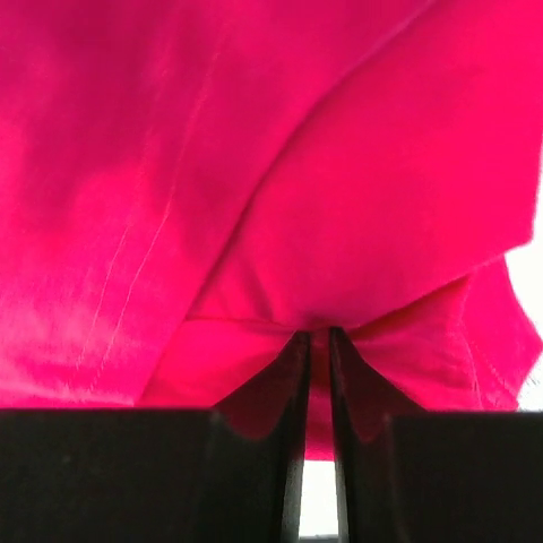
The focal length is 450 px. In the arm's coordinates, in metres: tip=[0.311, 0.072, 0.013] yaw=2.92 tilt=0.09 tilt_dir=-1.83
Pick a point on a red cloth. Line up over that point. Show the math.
Red cloth: pixel (204, 180)
Going straight down, the gripper lands at: (319, 333)
Offset right in the image ≈ -0.029 m
Offset up in the image ≈ 0.057 m
Image right, in the arm's axes = (cos(yaw), sin(yaw)) = (cos(2.92), sin(2.92)) = (-0.976, 0.220)
Image up, in the arm's axes = (-sin(yaw), cos(yaw)) = (-0.220, -0.976)
Move = offset right × image right + offset up × image up = -0.029 × (-0.976, 0.220) + 0.057 × (-0.220, -0.976) = (0.016, -0.062) m
Target = tip + move = (0.311, 0.072) + (0.016, -0.062) = (0.327, 0.010) m
Length of the move = √(0.016² + (-0.062)²) = 0.064 m
Already lined up (within 0.02 m)? 0.064 ≥ 0.02, so no
